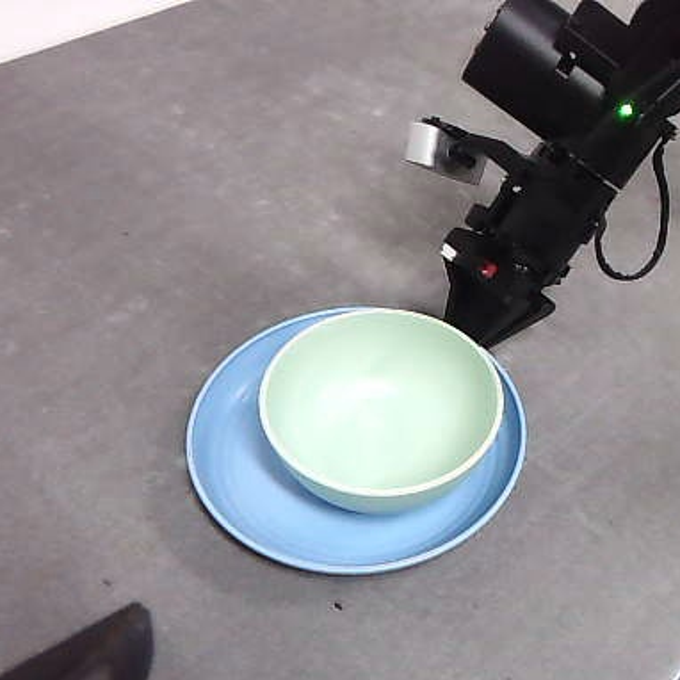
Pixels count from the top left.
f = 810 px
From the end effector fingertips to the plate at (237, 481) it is 374 mm.
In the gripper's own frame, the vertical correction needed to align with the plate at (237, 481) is 125 mm down.
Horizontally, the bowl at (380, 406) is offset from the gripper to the left.
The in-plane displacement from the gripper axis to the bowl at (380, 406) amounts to 49 mm left and 97 mm down.
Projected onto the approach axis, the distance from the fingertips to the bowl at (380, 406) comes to 383 mm.
